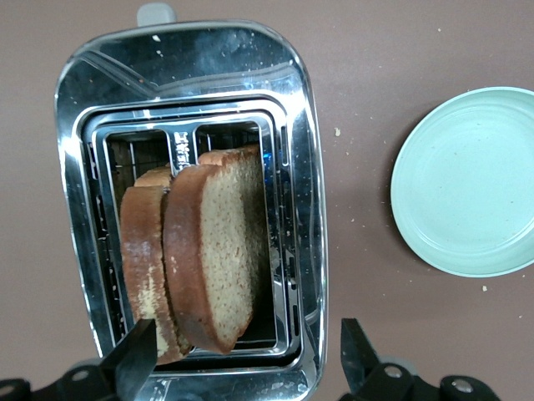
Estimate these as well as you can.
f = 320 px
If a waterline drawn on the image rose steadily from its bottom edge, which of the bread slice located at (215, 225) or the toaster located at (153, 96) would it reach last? the toaster
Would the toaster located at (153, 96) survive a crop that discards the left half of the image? no
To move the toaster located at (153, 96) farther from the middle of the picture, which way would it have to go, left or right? left
